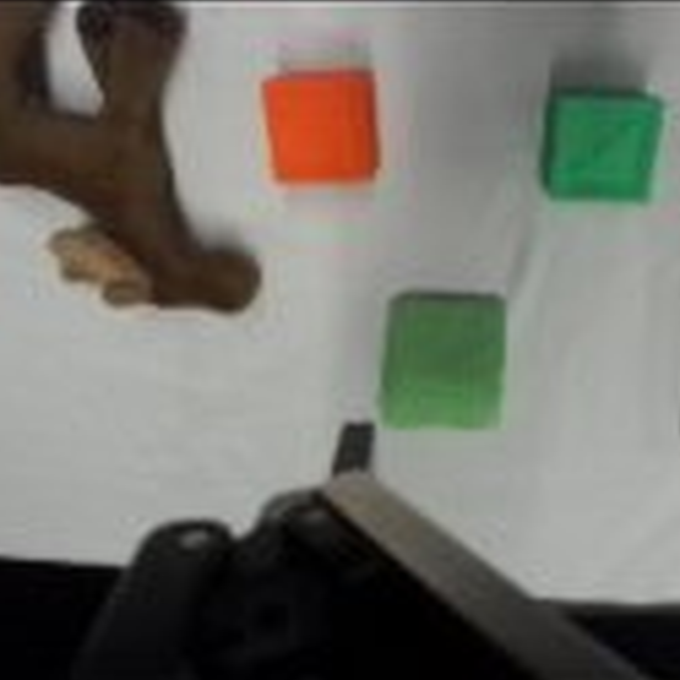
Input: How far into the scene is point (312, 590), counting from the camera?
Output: 4.1 inches
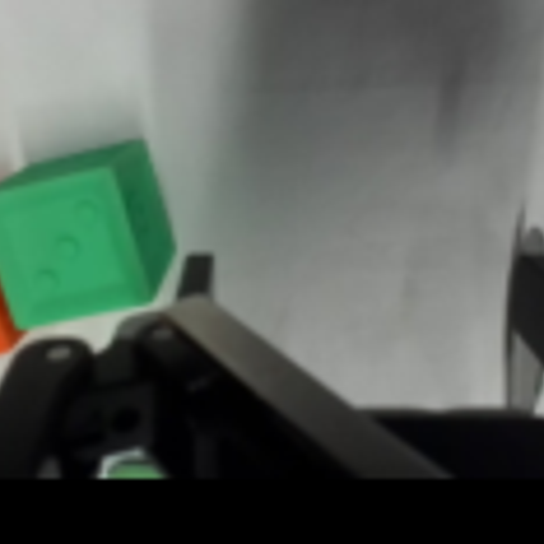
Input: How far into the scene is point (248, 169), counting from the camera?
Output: 9.5 inches
